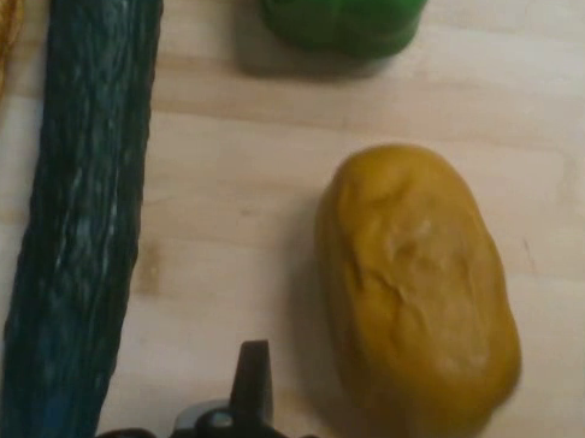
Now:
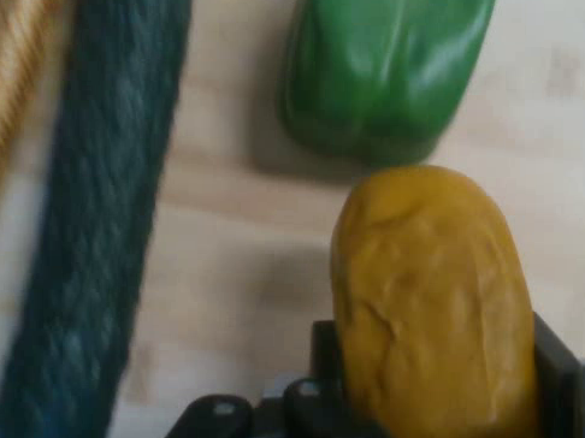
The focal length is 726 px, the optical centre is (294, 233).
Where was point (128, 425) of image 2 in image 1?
[144, 317]
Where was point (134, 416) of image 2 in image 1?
[149, 309]
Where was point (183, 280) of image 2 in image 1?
[183, 180]
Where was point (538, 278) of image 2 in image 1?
[524, 151]
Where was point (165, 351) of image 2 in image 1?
[173, 247]
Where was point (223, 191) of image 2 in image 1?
[213, 93]
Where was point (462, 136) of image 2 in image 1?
[441, 23]
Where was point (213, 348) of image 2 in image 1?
[218, 240]
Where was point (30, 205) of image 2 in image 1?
[28, 119]
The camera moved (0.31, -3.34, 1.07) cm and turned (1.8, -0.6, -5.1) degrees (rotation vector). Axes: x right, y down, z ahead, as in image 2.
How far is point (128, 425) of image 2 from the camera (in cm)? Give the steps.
Same point in image 1: (144, 317)
Lens distortion: small
Without the rotation = (144, 317) rotated by (-1.8, 0.6, 5.1) degrees = (143, 327)
Parallax in y = 327 − 425 = -98 px
Pixels from centre = 327 − 233 = 94 px
Depth = (focal length × move down − pixels from centre × move ahead) ÷ parallax = (726 × (-3.34) − 94 × 1.07) ÷ (-98) = (-2424.84 − 100.58) ÷ (-98) = -2525.42 ÷ (-98) = 25.8 cm
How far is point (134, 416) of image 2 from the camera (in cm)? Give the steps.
Same point in image 1: (149, 309)
Lens distortion: small
Without the rotation = (149, 309) rotated by (-1.8, 0.6, 5.1) degrees = (149, 319)
Parallax in y = 319 − 416 = -97 px
Pixels from centre = 319 − 233 = 86 px
Depth = (focal length × move down − pixels from centre × move ahead) ÷ parallax = (726 × (-3.34) − 86 × 1.07) ÷ (-97) = (-2424.84 − 92.02) ÷ (-97) = -2516.86 ÷ (-97) = 25.9 cm
